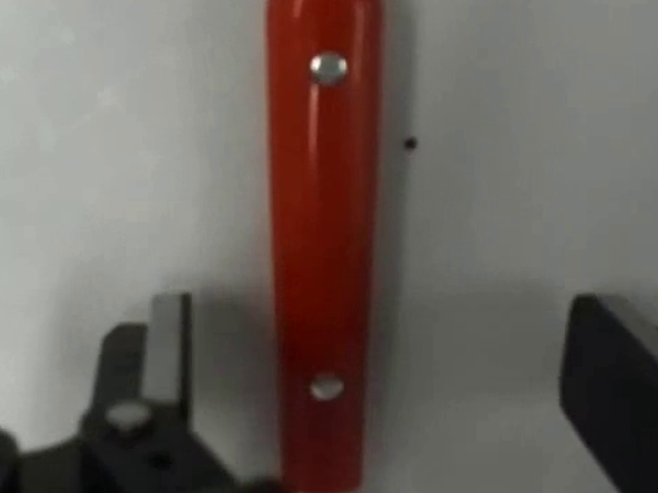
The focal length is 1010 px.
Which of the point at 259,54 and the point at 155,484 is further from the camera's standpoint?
the point at 259,54

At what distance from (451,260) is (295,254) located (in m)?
0.028

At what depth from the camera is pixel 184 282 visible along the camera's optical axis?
167 millimetres

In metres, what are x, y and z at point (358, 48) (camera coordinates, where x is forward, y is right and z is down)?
(0.149, 0.004, -0.029)

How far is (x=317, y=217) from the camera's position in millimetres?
155

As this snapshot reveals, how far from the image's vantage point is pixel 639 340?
0.155m

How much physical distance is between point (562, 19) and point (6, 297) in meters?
0.100

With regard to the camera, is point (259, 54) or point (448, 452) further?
point (448, 452)

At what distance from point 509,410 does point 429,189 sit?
0.041 m

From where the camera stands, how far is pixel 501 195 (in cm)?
16.8

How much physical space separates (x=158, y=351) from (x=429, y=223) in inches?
2.05

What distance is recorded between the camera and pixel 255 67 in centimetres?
15.9

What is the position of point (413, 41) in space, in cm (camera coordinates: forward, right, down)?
(16.0, 1.3, -3.2)

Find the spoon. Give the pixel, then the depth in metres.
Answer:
(325, 206), 0.154 metres

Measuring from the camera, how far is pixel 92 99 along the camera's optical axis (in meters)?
0.158

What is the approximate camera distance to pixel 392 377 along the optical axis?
17.4 cm

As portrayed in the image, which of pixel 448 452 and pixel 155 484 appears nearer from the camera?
pixel 155 484

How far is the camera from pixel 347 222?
156 mm
